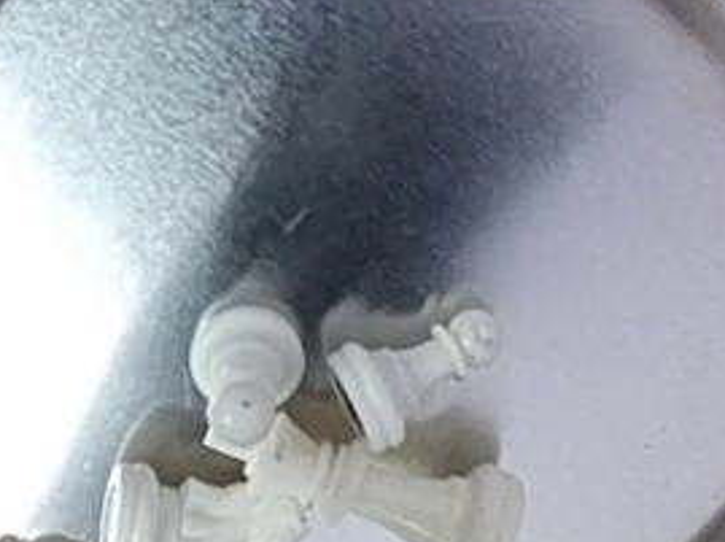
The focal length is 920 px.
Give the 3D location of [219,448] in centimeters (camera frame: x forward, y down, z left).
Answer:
(13.3, 2.6, 2.0)

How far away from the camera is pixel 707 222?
0.448ft

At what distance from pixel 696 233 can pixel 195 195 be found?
0.249 ft

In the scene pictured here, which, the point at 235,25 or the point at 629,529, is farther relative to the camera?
the point at 629,529

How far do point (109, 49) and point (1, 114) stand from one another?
18mm

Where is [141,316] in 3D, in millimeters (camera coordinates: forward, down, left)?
(133, 7, 32)

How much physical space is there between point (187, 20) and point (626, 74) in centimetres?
6.3

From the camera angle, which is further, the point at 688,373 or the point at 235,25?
the point at 688,373

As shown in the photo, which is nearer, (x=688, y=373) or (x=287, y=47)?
(x=287, y=47)

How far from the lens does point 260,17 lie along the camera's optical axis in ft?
0.40

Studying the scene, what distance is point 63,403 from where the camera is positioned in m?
0.14

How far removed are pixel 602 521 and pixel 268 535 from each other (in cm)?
5.7

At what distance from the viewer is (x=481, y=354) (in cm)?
13.3

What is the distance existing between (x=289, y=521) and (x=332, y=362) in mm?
27

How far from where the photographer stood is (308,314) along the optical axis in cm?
13.5

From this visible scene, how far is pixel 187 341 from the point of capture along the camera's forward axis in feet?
0.44

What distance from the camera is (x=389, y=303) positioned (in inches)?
5.34

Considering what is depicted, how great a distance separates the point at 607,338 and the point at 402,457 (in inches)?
1.42

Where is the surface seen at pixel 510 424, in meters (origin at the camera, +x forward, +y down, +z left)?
(0.144, 0.024, -0.024)

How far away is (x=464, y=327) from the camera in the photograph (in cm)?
13.3

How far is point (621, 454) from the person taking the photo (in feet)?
0.48
